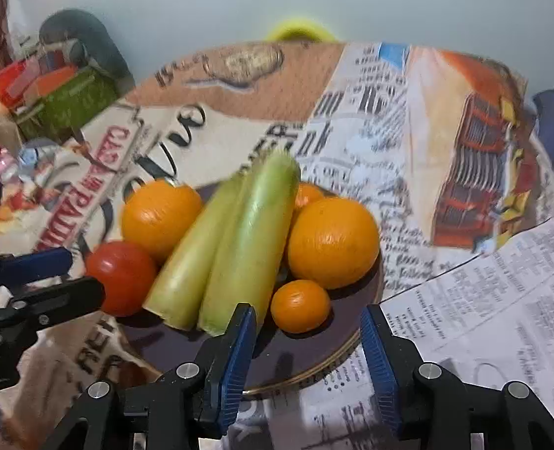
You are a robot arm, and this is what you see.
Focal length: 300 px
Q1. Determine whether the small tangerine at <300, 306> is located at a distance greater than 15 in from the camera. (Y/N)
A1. N.

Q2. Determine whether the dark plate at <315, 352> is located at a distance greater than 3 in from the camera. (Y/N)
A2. Y.

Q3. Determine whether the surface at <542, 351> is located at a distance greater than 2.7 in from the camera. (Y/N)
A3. Y.

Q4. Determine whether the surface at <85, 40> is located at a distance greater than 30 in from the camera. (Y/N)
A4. Y.

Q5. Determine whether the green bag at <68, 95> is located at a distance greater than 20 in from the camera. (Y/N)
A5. Y.

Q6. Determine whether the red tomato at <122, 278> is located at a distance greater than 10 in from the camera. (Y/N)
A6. N.

